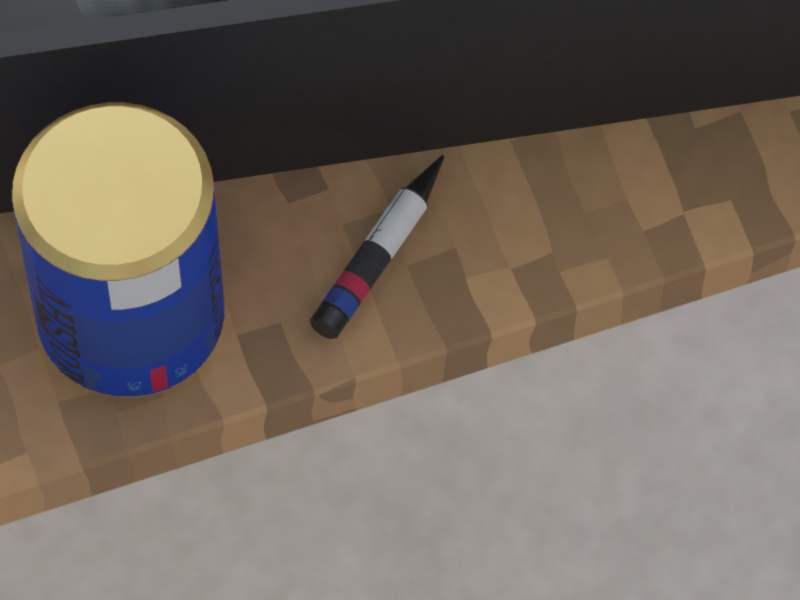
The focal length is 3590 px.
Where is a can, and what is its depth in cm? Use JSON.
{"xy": [121, 248], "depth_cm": 130.7}
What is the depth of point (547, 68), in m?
1.41
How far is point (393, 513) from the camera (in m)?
2.40
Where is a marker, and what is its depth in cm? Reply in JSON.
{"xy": [374, 254], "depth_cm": 141.6}
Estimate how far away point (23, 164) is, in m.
1.32
